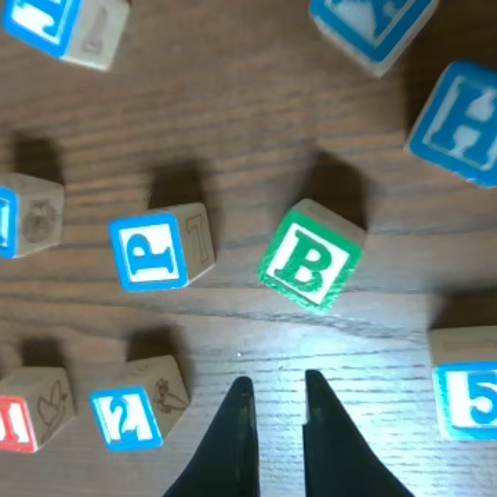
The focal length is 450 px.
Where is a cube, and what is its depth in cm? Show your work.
Position in the image: (315, 250)
Edges: (275, 234), (348, 277)
Size in the image = sqrt((348 - 275)**2 + (277 - 234)**2) = 85 px
True size ~ 3.0 cm
Depth = focal length * true size / size in the image = 450 * 3.0 / 85 = 15.9 cm
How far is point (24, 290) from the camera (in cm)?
23.4
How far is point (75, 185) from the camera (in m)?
0.212
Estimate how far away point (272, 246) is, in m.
0.162
